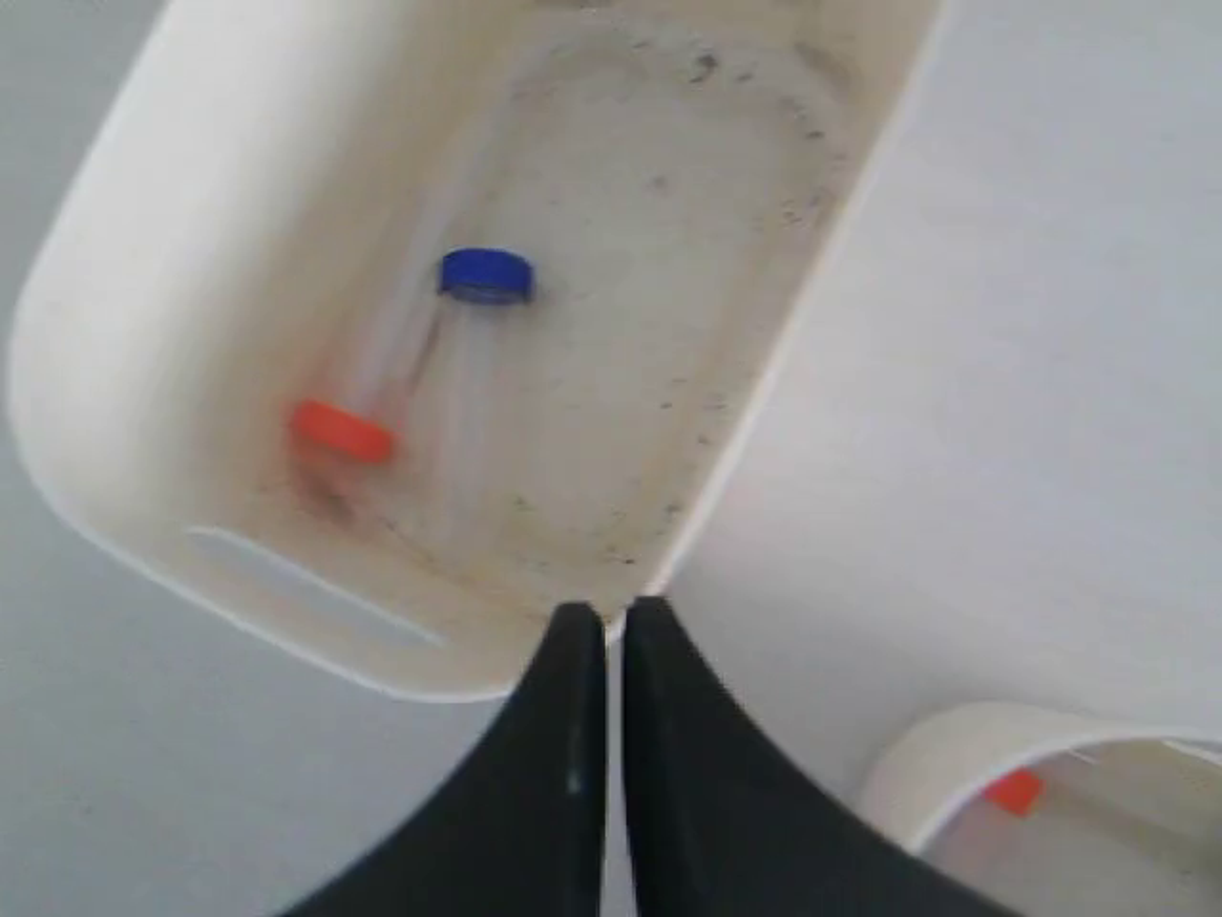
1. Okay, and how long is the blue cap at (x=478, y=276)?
3.4cm
